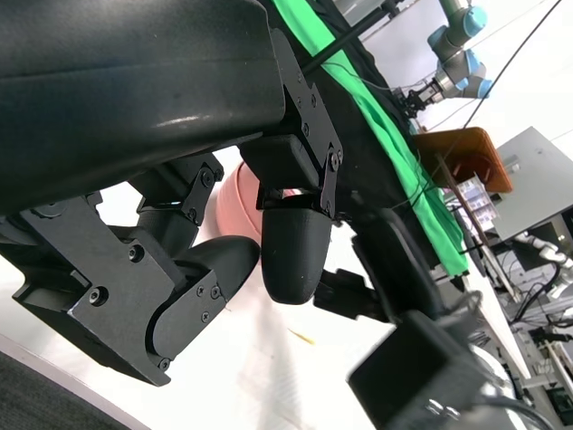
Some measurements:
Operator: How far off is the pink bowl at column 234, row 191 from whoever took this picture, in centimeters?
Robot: The pink bowl at column 234, row 191 sits about 32.1 centimeters away.
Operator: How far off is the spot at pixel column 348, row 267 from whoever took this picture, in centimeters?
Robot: The spot at pixel column 348, row 267 sits about 58.0 centimeters away.
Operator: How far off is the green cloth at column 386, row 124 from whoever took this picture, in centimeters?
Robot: The green cloth at column 386, row 124 sits about 99.4 centimeters away.
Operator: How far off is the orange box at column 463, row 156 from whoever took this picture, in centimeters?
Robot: The orange box at column 463, row 156 sits about 114.4 centimeters away.
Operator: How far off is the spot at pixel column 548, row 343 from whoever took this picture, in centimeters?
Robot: The spot at pixel column 548, row 343 sits about 315.1 centimeters away.
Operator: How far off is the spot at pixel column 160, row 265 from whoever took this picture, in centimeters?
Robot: The spot at pixel column 160, row 265 sits about 9.3 centimeters away.
